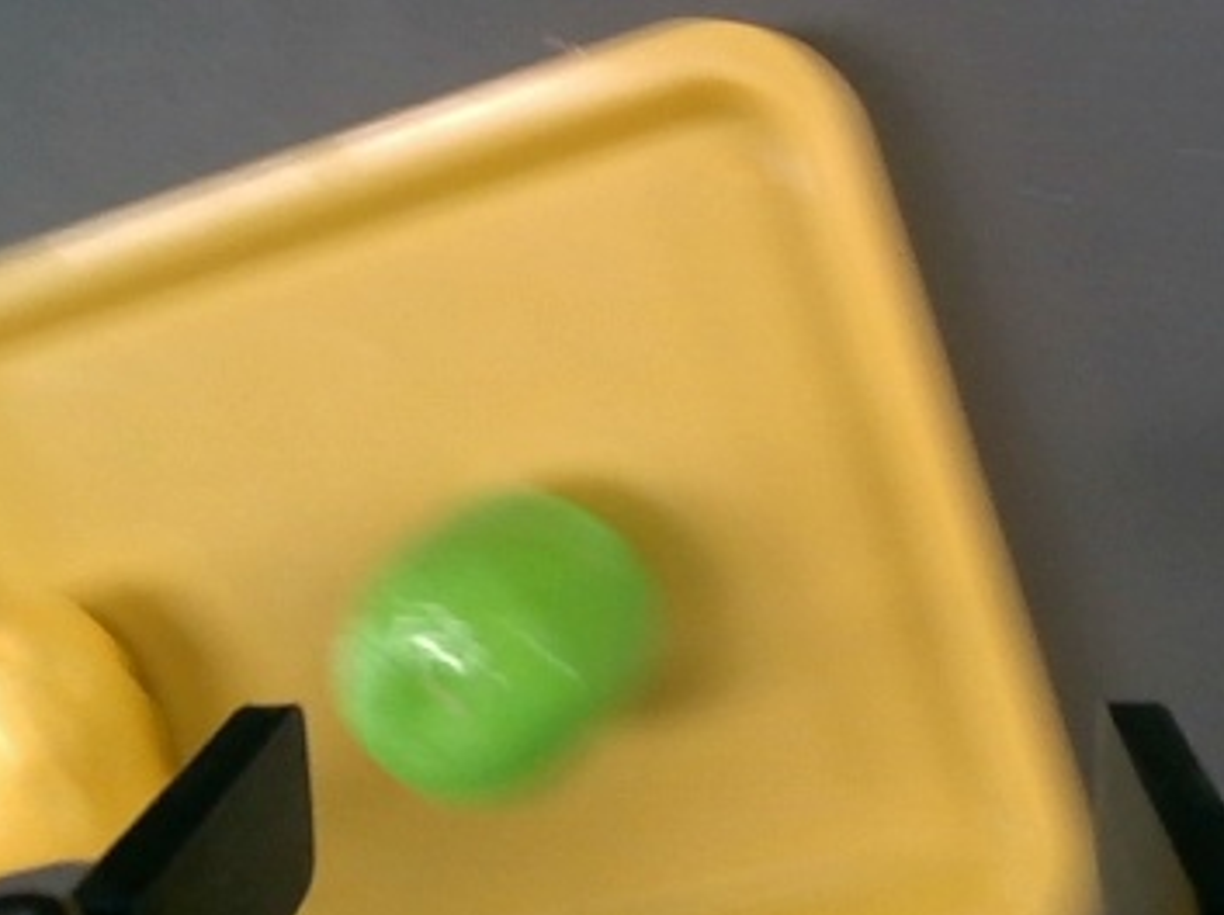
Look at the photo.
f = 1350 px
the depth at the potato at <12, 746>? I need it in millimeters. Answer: 349 millimeters
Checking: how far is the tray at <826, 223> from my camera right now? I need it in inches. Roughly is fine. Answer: 13 inches
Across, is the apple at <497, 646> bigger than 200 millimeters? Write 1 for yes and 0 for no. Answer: 0
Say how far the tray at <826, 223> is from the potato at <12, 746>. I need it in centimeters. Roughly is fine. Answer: 25 centimeters
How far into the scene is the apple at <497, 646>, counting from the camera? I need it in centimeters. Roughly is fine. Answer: 31 centimeters
